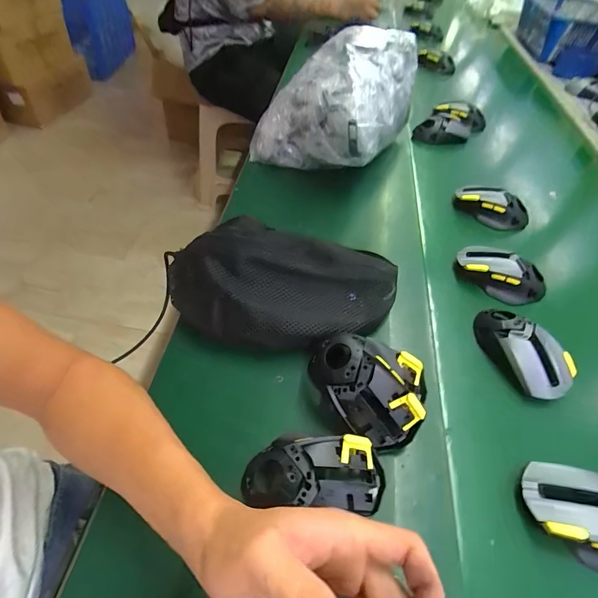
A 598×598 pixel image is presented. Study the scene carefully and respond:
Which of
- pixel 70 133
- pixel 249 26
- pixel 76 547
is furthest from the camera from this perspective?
pixel 70 133

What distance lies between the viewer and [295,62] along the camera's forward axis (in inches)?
39.78

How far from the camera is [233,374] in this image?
0.406m

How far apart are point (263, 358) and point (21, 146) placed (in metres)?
1.847

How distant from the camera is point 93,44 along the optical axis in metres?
2.179

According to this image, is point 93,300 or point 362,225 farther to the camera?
point 93,300

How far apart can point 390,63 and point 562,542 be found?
649 millimetres

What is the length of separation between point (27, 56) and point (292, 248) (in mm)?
1962

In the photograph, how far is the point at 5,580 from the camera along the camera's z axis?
0.312 meters

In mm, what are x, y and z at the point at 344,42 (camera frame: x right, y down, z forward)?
(69, -386, 555)

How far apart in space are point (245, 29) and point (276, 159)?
81.0cm

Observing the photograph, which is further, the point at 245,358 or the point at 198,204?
the point at 198,204

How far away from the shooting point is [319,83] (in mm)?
538

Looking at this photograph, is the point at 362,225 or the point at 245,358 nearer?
the point at 245,358

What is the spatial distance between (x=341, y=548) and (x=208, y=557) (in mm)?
74

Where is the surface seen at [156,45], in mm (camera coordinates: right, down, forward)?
(-589, -1049, 1525)

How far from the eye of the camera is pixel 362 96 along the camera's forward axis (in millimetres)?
508

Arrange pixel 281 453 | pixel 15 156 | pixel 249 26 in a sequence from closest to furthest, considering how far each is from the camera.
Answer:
1. pixel 281 453
2. pixel 249 26
3. pixel 15 156

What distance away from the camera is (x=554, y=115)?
1124 mm

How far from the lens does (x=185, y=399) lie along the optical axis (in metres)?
0.404

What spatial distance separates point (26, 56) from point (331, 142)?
5.996 feet

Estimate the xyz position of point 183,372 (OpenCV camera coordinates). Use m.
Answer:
(-0.128, 0.082, 0.411)

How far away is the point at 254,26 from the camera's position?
117.4 centimetres
